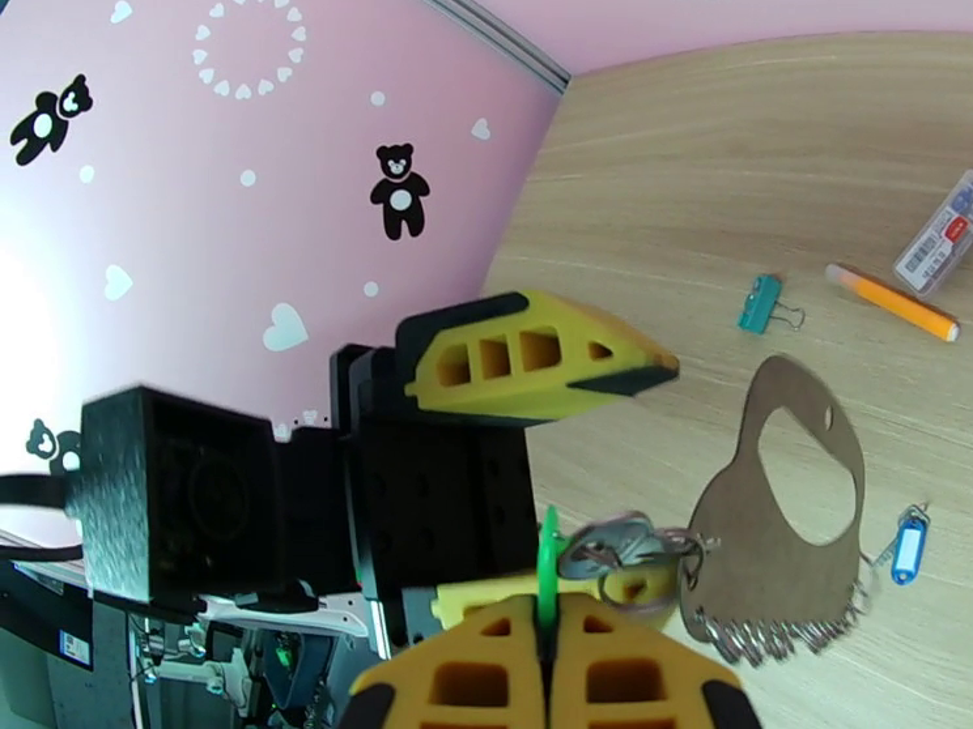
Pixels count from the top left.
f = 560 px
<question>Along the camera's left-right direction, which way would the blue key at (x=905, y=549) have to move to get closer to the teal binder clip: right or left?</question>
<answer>Left.</answer>
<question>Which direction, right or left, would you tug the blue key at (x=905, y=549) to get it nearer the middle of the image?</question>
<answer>Left.</answer>
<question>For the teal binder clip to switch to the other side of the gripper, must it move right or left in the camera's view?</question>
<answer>Left.</answer>
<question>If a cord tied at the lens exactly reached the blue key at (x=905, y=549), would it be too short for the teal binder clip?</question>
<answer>Yes.</answer>
